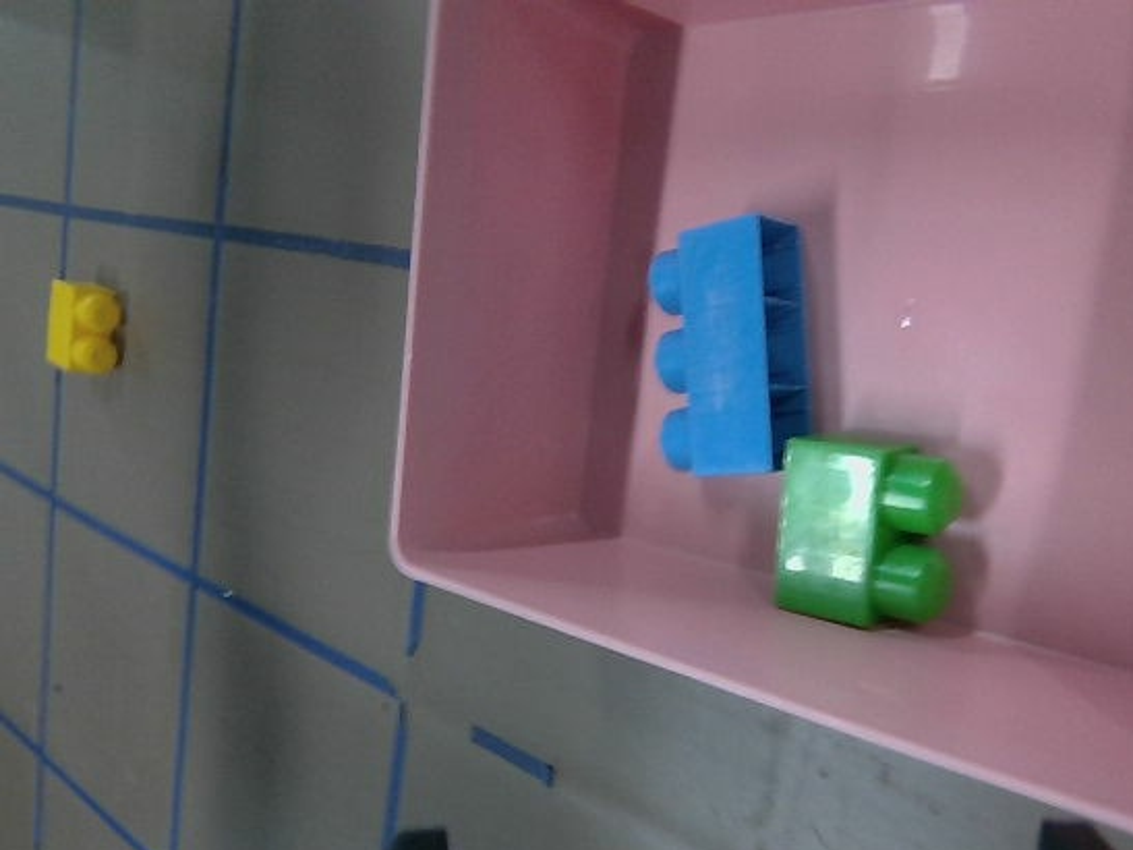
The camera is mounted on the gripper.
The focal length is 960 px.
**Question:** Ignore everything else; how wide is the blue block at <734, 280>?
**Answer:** ~0.059 metres.

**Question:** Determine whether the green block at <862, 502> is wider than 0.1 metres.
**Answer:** No.

